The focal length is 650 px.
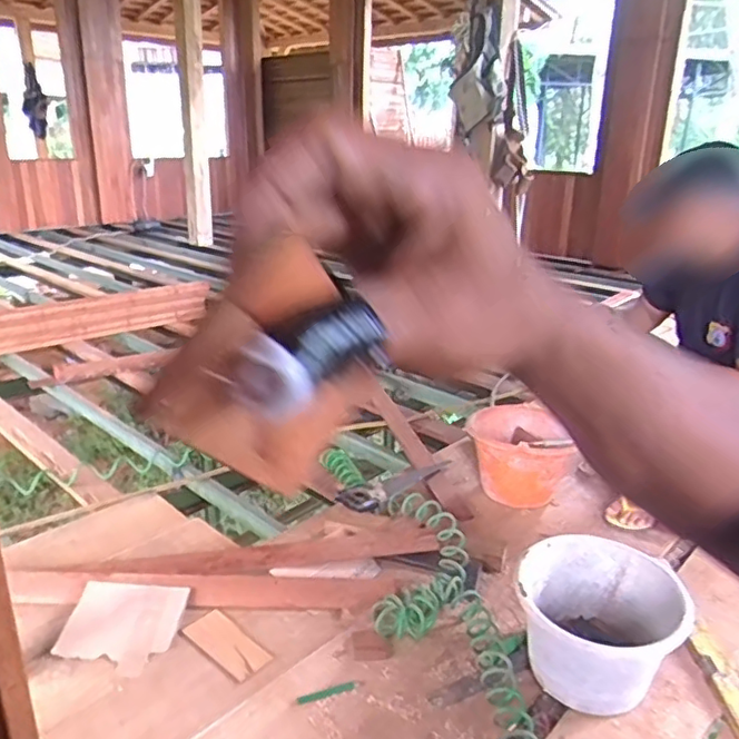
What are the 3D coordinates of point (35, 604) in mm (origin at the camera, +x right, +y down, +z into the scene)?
(-674, 474, 1300)

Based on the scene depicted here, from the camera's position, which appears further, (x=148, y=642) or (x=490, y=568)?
(x=490, y=568)

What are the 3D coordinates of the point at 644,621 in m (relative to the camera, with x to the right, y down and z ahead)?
(0.496, 0.454, 1.169)

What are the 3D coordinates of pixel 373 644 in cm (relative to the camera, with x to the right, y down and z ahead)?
(0.7, 51.2, 120.3)

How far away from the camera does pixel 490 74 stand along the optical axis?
8.806 feet

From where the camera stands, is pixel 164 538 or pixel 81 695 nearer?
pixel 81 695

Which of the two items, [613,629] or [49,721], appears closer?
[49,721]

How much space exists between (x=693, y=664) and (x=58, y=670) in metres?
1.10

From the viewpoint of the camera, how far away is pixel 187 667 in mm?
1152

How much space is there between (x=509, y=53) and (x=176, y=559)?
230.7 centimetres

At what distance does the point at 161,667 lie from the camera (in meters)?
1.15

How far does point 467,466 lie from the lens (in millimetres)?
1736

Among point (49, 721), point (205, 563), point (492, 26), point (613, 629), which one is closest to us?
point (49, 721)

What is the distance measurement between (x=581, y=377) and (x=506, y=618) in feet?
3.65

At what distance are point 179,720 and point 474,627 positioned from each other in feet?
1.76

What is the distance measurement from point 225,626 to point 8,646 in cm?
106.5

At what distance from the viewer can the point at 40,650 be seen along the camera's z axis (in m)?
1.20

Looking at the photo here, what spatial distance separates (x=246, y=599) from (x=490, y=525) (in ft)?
2.17

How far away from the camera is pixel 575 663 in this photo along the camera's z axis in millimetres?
996

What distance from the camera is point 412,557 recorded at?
1407 mm

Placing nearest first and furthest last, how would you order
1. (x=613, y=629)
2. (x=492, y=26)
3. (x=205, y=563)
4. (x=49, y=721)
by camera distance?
(x=49, y=721) < (x=613, y=629) < (x=205, y=563) < (x=492, y=26)

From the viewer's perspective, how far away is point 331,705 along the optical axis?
107.8cm

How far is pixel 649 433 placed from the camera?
29.4 centimetres
